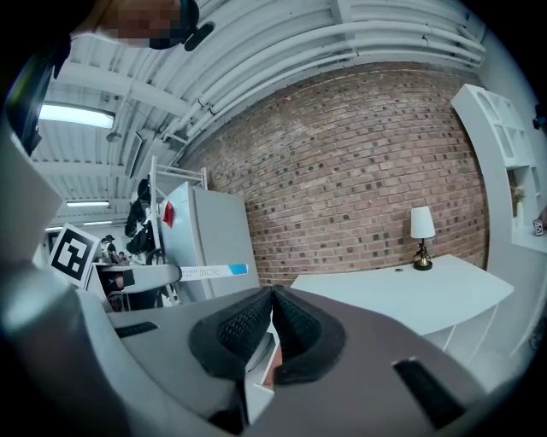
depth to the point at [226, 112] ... 1.193 metres
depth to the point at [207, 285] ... 0.643 metres
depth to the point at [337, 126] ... 0.810 metres
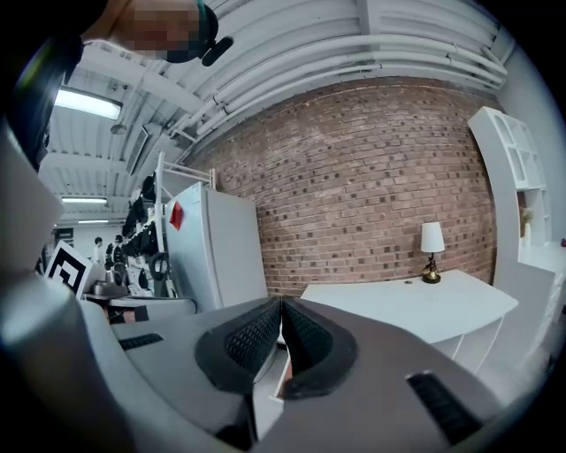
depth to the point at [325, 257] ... 0.968 metres
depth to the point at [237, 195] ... 1.272 metres
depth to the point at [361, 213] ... 0.866 metres
